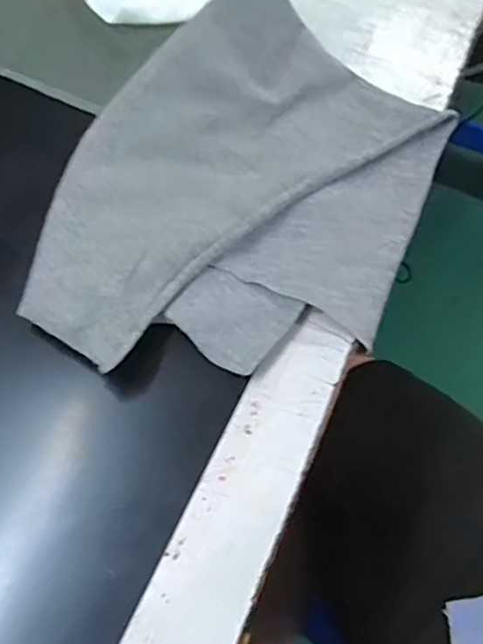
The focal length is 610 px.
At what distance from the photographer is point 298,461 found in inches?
8.96

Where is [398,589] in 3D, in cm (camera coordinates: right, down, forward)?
(15.0, 25.8, 57.4)

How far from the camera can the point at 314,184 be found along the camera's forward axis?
0.868ft

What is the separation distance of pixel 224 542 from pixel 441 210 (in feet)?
4.01

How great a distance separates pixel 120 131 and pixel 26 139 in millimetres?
57

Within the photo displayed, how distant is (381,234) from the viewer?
0.887 feet

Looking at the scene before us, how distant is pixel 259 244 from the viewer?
10.15 inches

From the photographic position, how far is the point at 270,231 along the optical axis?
261 millimetres

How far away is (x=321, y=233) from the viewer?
0.26 metres

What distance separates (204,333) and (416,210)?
0.364ft

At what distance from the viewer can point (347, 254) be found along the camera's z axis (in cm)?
26.2

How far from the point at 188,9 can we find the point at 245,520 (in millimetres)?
248

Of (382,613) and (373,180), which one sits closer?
(373,180)

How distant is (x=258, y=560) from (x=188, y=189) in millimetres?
152

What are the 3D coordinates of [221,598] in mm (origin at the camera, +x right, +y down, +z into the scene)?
(-7, 97, 205)

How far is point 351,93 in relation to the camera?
0.971ft

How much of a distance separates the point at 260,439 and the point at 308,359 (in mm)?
38

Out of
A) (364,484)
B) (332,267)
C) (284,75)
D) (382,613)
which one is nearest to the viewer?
(332,267)

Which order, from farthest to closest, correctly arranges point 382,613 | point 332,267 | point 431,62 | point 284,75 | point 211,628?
point 382,613 → point 431,62 → point 284,75 → point 332,267 → point 211,628

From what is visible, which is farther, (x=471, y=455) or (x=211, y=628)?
(x=471, y=455)

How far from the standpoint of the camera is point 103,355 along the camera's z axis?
0.711 ft

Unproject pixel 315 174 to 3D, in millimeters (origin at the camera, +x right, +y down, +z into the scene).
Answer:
(31, -60, 268)
